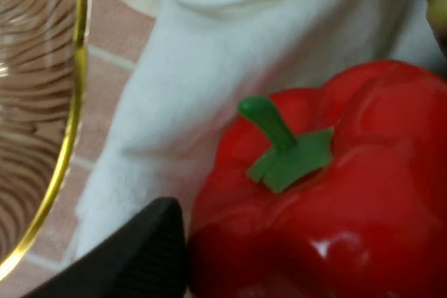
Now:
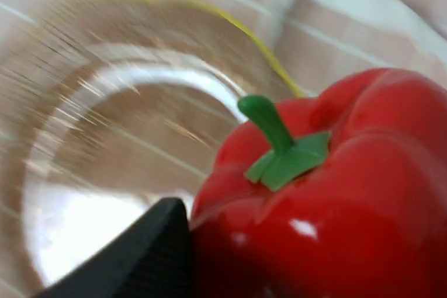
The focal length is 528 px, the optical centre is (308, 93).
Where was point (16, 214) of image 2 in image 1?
out of view
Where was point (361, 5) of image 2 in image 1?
out of view
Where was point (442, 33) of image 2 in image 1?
out of view
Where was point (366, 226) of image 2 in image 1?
moved
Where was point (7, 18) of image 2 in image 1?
out of view
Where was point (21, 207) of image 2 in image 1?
out of view
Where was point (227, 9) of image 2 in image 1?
out of view
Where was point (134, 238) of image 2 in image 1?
on the gripper
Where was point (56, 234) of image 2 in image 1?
out of view
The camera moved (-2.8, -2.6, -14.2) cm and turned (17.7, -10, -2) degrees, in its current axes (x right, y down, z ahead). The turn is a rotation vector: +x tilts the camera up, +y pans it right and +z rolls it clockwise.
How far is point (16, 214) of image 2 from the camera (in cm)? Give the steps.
Match in image 1: out of view, so can't triangulate
Depth: about 32.4 cm
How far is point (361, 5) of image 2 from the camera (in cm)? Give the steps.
Match in image 1: out of view, so can't triangulate
Depth: about 34.7 cm
